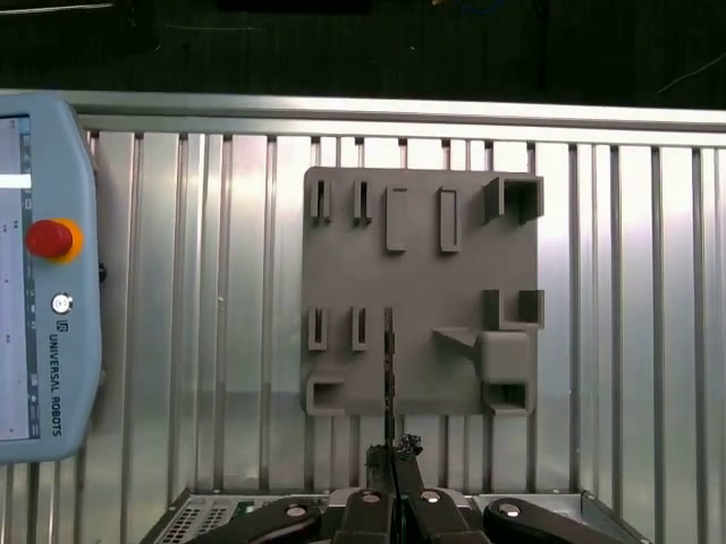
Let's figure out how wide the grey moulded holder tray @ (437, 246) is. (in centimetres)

20.1

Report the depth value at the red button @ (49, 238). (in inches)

13.1

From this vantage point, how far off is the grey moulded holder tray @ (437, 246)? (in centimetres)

39.9

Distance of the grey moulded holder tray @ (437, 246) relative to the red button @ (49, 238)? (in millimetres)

308

